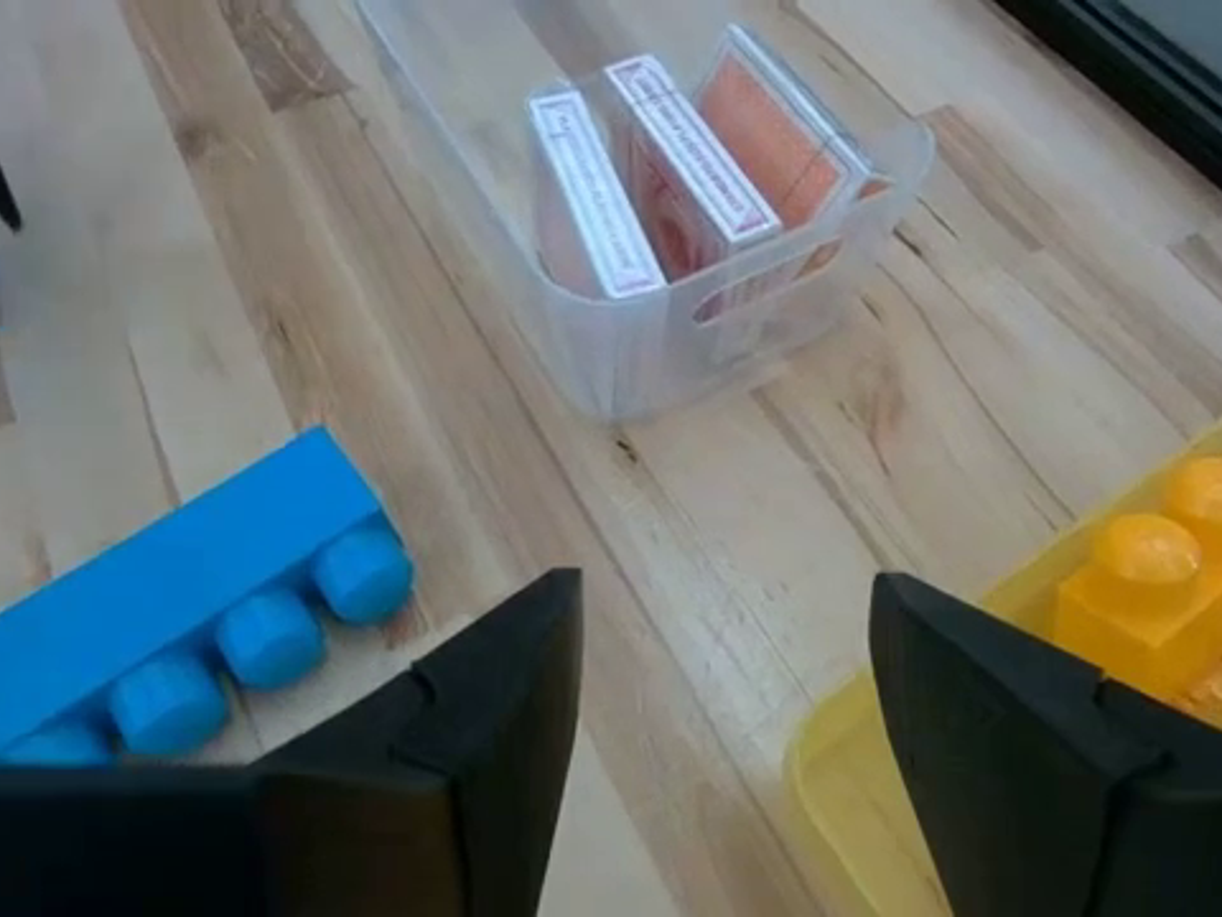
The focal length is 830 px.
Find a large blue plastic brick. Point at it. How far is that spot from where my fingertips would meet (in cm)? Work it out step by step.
Where the fingertips would meet: at (732, 607), depth ~ 10.9 cm
Large blue plastic brick: at (77, 678), depth ~ 22.8 cm
Forward = object depth - fingertip depth = 22.8 - 10.9 = 11.9 cm
Right of the fingertips ~ -17.0 cm
Down from the fingertips ~ 4.0 cm
Total distance = sqrt(forward**2 + right**2 + down**2) = sqrt(11.9**2 + (-17.0)**2 + 4.0**2) = 21.1 cm
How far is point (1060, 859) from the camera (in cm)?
6.6
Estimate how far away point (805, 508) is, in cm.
29.4
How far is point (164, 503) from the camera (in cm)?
28.8
